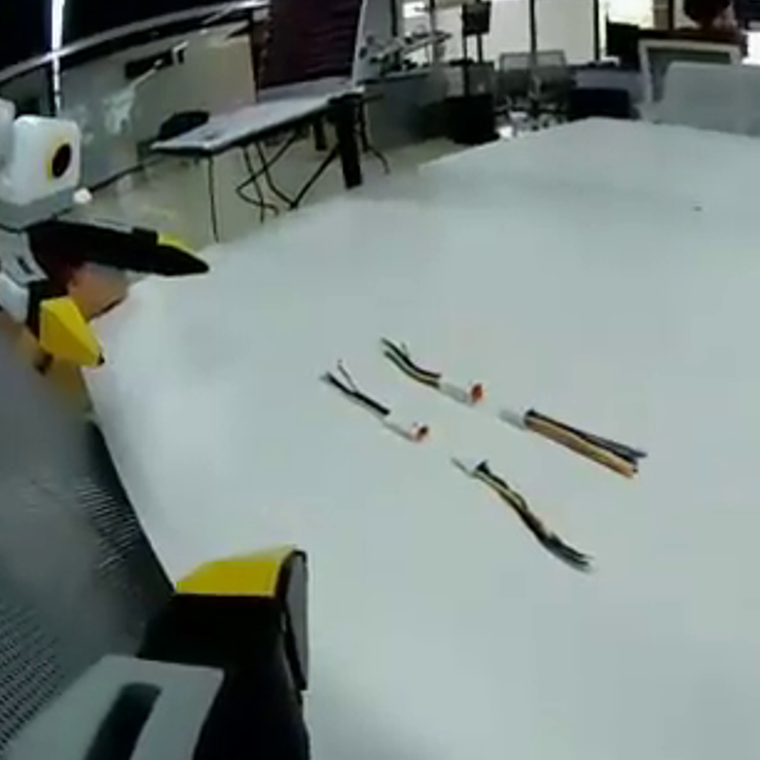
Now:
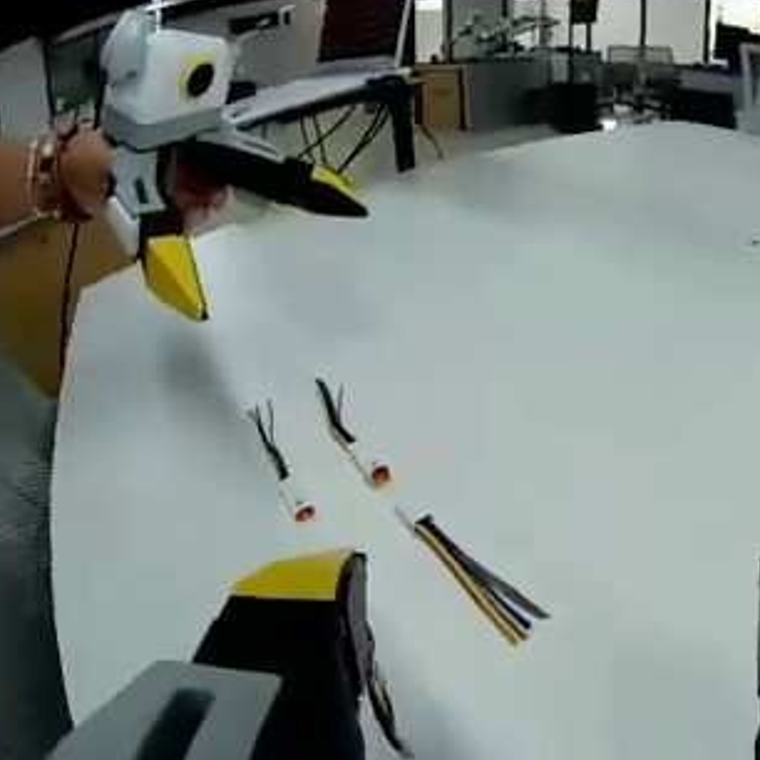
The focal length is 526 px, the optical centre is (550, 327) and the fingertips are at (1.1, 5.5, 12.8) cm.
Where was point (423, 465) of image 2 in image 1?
[504, 382]
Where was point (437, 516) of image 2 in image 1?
[533, 411]
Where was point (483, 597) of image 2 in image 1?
[593, 451]
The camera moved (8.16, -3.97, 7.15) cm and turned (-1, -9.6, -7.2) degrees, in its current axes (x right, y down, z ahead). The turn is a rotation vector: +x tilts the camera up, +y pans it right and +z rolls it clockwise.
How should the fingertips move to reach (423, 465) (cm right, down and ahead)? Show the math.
In image 1: (504, 382)
Lens distortion: small
Without the rotation = (504, 382) rotated by (1, 9.6, 7.2) degrees = (586, 372)
Parallax in x = 586 - 423 = 163 px
Pixels from centre = 586 - 550 = 36 px
Depth = (focal length * move right - pixels from centre * move ahead) / parallax = (526 * 8.16 - 36 * 7.15) / 163 = (4292.16 - 257.4) / 163 = 4034.76 / 163 = 24.8 cm
Right of the camera: about -6.3 cm
Down from the camera: about 6.8 cm
From the fingertips = (right, down, depth) - fingertips = (-6.3, 6.8, 24.8) - (1.1, 5.5, 12.8) = (-7.4, 1.3, 12.0) cm
Would closing now pinch that exact spot? no
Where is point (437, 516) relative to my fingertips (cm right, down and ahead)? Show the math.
In image 1: (533, 411)
Lens distortion: small
Without the rotation = (533, 411) rotated by (1, 9.6, 7.2) degrees = (611, 405)
Parallax in x = 611 - 437 = 174 px
Pixels from centre = 611 - 550 = 61 px
Depth = (focal length * move right - pixels from centre * move ahead) / parallax = (526 * 8.16 - 61 * 7.15) / 174 = (4292.16 - 436.15) / 174 = 3856.01 / 174 = 22.2 cm
Right of the camera: about -5.1 cm
Down from the camera: about 8.5 cm
From the fingertips = (right, down, depth) - fingertips = (-5.1, 8.5, 22.2) - (1.1, 5.5, 12.8) = (-6.2, 3.0, 9.4) cm
Would closing now pinch that exact spot? no
